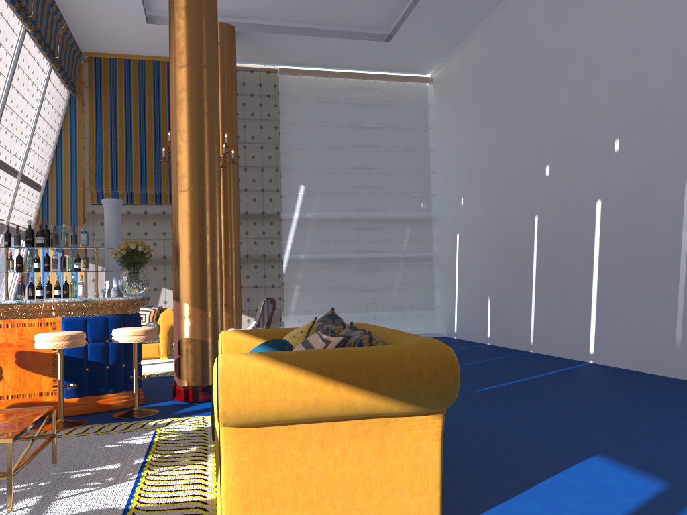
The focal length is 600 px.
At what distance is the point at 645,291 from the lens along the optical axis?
6959 millimetres

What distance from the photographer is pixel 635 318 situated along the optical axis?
280 inches

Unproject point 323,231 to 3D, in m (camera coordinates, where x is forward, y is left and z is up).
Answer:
(12.55, 0.70, 0.68)

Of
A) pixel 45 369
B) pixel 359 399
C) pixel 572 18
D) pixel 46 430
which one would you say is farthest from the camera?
pixel 572 18

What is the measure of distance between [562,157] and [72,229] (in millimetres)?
6492

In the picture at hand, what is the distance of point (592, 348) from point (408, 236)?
5711 millimetres

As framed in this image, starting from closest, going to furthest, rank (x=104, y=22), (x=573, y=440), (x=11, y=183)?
(x=573, y=440) → (x=11, y=183) → (x=104, y=22)

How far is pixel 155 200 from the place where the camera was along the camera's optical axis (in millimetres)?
11853

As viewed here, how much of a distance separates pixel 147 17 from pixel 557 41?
694 centimetres

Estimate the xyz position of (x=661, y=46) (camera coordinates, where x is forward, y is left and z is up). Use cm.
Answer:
(664, -341, 242)

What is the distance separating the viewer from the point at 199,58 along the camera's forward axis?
6028 mm

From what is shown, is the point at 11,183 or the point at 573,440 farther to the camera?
the point at 11,183

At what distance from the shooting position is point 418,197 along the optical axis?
43.0ft

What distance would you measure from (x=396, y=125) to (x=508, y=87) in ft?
11.4

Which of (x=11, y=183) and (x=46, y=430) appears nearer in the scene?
(x=46, y=430)

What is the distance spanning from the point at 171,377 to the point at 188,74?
3.87 meters

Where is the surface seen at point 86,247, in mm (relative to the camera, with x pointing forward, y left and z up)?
(6618, 3004, 186)

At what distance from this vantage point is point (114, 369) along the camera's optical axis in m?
5.63

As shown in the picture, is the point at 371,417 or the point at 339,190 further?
the point at 339,190

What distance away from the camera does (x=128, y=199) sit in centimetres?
1172

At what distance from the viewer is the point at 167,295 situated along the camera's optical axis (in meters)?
11.9

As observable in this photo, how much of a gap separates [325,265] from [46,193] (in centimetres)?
557

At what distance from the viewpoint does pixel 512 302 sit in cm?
998
